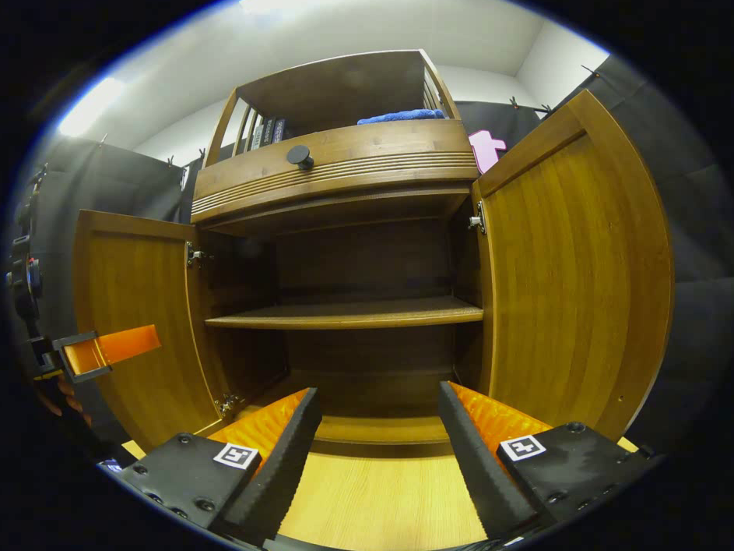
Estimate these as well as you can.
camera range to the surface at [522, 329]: 0.086 m
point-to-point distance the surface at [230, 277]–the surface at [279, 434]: 0.182 m
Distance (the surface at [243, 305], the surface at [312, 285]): 0.092 m
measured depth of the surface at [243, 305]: 0.223 m
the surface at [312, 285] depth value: 0.293 m
